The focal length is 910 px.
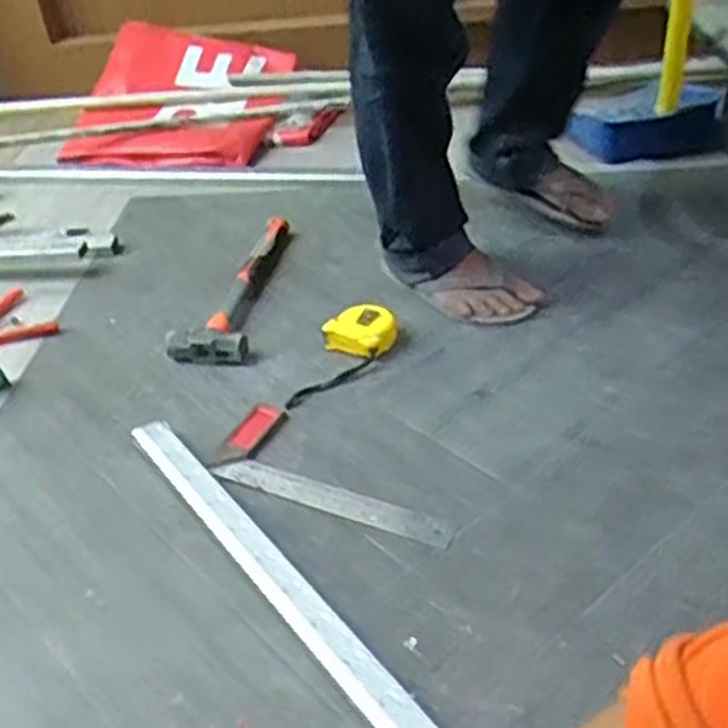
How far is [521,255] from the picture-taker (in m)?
1.26

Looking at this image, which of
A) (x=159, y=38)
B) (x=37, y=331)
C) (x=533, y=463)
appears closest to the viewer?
(x=533, y=463)

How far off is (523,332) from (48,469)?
0.60m

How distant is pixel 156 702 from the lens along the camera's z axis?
2.571ft

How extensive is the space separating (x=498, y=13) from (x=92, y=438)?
0.78 metres

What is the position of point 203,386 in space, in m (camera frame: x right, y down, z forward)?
(-0.203, 0.028, 1.140)

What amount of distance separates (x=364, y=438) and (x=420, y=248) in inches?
11.64

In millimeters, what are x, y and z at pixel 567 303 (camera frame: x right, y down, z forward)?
(265, -79, 1190)

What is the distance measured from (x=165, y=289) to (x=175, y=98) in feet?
1.73

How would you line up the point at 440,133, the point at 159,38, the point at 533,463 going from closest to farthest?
the point at 533,463 → the point at 440,133 → the point at 159,38

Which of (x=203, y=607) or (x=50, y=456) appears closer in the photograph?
(x=203, y=607)

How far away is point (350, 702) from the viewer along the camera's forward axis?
0.75 meters

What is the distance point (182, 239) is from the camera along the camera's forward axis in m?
1.48

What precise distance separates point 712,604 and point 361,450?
0.40 m

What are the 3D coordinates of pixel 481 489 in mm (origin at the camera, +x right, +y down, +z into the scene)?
(123, 132, 950)

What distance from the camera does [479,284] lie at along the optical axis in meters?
1.20

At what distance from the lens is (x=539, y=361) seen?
1113 millimetres

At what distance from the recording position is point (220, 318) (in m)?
1.20

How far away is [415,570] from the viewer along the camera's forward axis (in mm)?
876

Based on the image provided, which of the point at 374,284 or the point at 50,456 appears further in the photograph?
the point at 374,284

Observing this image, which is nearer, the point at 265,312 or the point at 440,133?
the point at 440,133

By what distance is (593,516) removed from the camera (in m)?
0.91

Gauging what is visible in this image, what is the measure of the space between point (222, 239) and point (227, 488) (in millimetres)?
610
